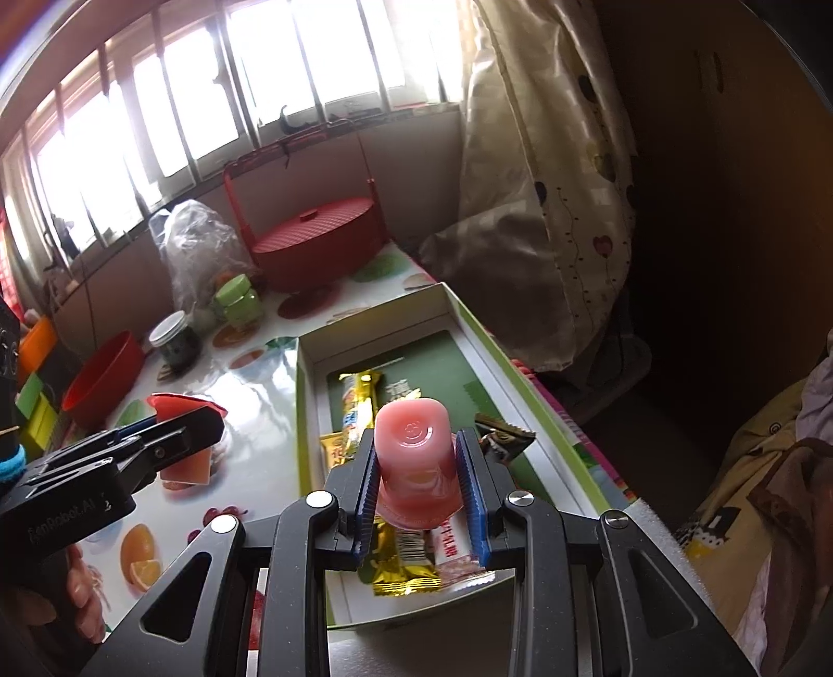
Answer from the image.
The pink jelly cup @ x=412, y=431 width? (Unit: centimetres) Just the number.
2.5
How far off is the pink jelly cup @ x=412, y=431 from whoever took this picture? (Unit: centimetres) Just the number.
9.8
